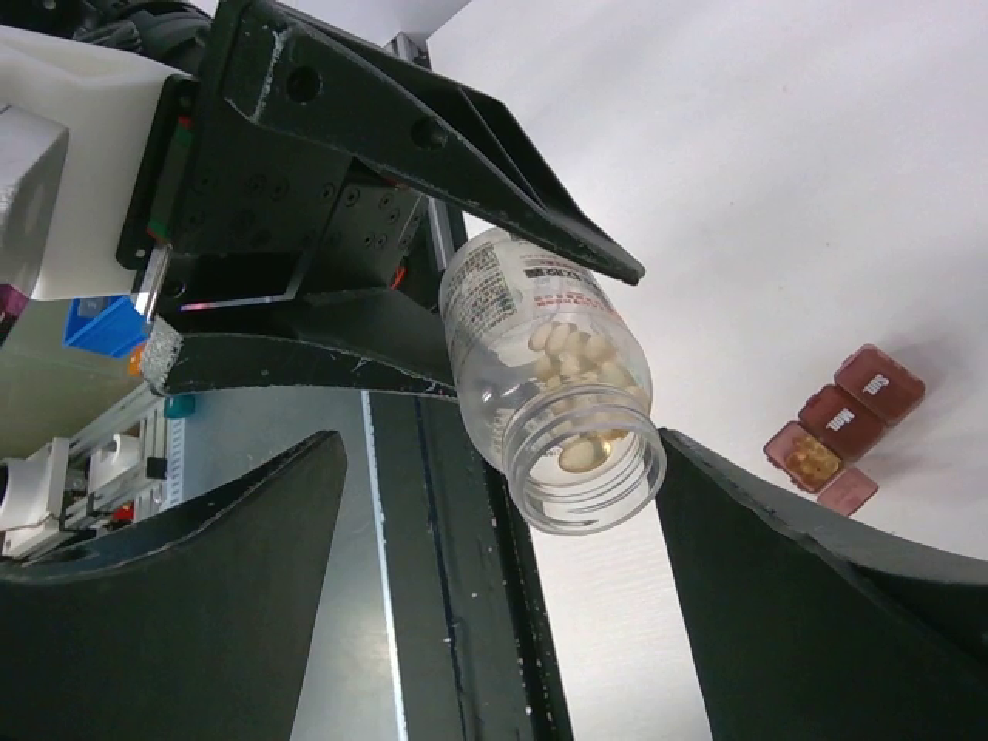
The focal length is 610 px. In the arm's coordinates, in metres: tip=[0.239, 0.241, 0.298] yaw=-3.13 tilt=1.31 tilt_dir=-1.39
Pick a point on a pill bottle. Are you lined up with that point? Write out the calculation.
Pill bottle: at (550, 369)
Going straight down, the gripper lands at: (496, 442)
Offset right in the image ~ 0.016 m
Offset up in the image ~ 0.016 m
Image right, in the arm's axes = (cos(yaw), sin(yaw)) = (cos(-3.13), sin(-3.13)) = (-1.000, -0.012)
Image up, in the arm's axes = (-sin(yaw), cos(yaw)) = (0.012, -1.000)
Move = offset right * image right + offset up * image up = 0.016 * (-1.000, -0.012) + 0.016 * (0.012, -1.000) = (-0.016, -0.016) m
New position = tip + move = (0.239, 0.241) + (-0.016, -0.016) = (0.223, 0.225) m
Length of the move = sqrt((-0.016)**2 + (-0.016)**2) = 0.023 m
Lined up (within 0.02 m)? 0.023 >= 0.02, so no
